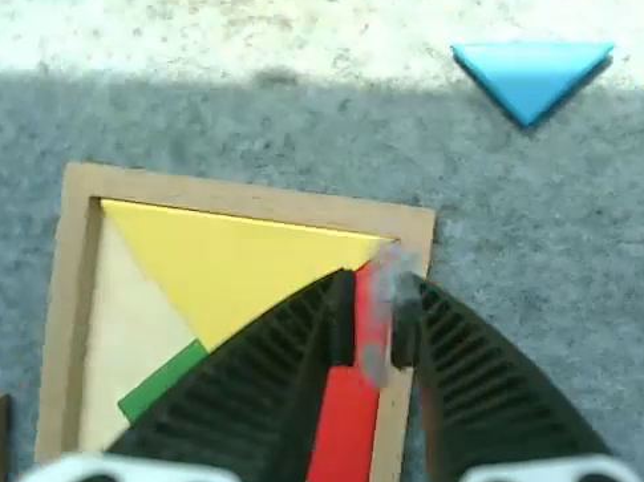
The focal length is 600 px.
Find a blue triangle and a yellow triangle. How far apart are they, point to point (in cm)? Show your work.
Blue triangle: at (526, 76), depth ≈ 17.9 cm
Yellow triangle: at (225, 267), depth ≈ 18.9 cm
Offset across the image ≈ 11.0 cm
Depth offset = 18.9 - 17.9 = 1.0 cm
Total distance = sqrt(offset across the image^2 + depth offset^2) = sqrt(11.0^2 + 1.0^2) = 11.0 cm
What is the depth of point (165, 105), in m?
0.201
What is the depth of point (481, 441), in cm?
8.3
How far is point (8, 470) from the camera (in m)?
0.209
